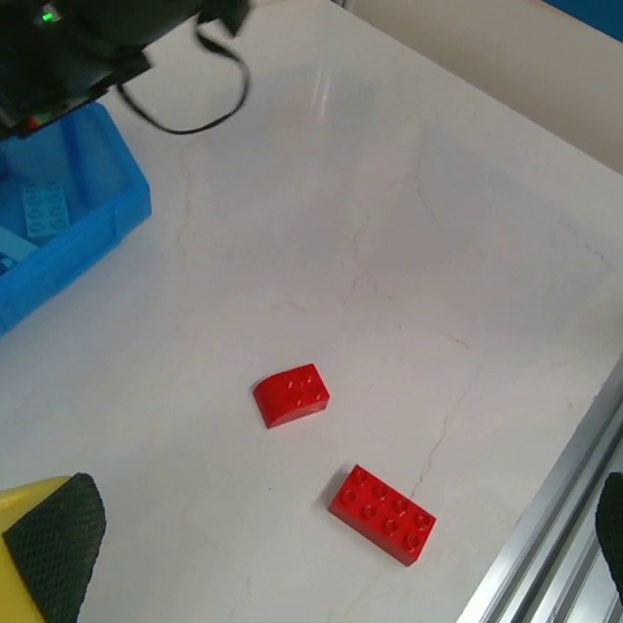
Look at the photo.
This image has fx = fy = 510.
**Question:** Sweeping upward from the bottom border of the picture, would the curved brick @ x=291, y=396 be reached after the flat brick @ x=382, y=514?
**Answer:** Yes

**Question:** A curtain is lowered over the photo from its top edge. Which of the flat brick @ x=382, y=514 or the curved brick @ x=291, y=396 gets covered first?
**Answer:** The curved brick

